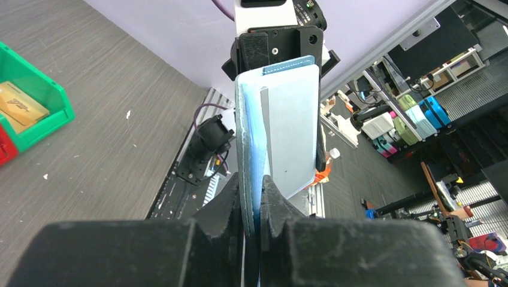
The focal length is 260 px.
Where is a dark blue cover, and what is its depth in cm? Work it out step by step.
Location: (432, 110)
Edge pixels: (424, 100), (445, 125)
Apparent size = sqrt((445 - 424)**2 + (125 - 100)**2) = 33 px
Real size ~ 52.1 cm
Distance from the camera = focal length * real size / apparent size = 260 * 52.1 / 33 = 410.5 cm
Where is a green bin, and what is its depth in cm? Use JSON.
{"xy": [34, 83], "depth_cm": 47.2}
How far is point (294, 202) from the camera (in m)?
0.896
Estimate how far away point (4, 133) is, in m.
0.392
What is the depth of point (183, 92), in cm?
81.8
